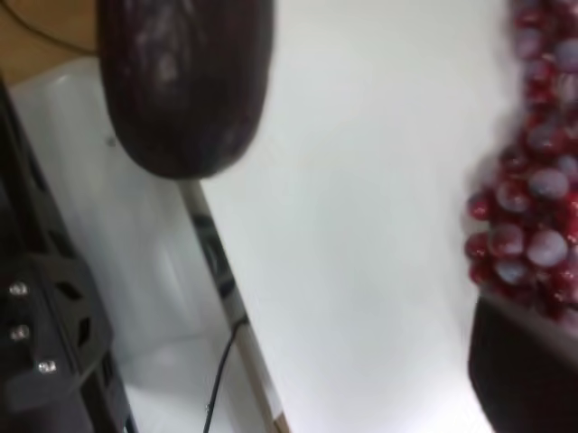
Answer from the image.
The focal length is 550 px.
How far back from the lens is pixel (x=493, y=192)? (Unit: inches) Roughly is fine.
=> 13
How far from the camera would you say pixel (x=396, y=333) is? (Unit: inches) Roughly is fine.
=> 14
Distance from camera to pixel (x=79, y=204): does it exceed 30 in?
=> No
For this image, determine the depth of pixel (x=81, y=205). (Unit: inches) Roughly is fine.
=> 22
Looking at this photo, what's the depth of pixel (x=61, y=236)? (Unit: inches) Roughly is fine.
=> 18
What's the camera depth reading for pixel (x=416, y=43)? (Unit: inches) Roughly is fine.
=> 13
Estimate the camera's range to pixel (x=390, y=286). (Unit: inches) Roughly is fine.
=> 14
